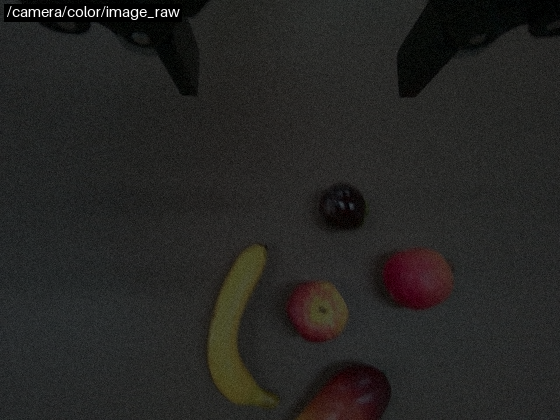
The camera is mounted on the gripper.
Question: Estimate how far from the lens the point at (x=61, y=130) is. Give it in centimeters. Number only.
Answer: 47.4

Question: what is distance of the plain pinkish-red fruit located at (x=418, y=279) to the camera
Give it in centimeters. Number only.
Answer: 38.6

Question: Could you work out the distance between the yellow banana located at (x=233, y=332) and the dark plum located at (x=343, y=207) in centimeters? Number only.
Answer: 19.8

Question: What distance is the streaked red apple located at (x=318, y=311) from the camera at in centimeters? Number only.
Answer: 37.5

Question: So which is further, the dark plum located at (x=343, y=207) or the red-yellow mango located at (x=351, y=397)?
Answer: dark plum

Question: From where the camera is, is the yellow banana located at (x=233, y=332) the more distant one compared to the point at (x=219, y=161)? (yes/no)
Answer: no

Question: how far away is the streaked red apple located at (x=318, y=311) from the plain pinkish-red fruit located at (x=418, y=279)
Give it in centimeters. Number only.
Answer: 12.1

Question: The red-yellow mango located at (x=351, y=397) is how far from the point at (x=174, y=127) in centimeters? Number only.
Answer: 41.2

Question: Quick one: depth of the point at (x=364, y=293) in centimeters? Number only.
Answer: 44.5

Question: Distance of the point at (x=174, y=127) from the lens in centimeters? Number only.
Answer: 48.8

